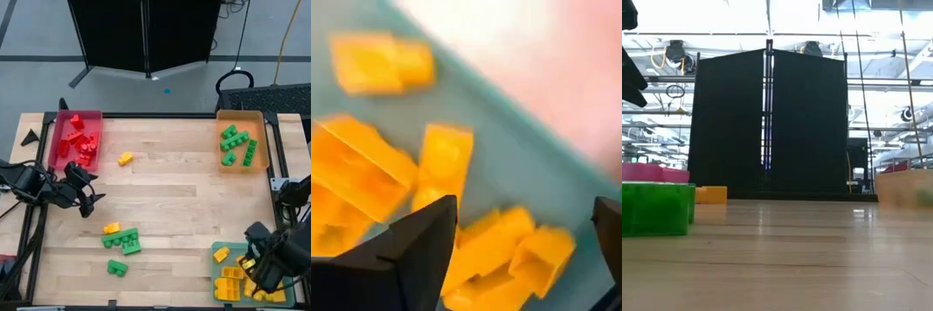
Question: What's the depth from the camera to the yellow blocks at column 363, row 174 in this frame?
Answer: 189 mm.

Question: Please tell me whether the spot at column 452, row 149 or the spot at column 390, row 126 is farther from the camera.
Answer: The spot at column 390, row 126.

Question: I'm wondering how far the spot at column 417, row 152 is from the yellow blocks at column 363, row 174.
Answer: 54 mm.

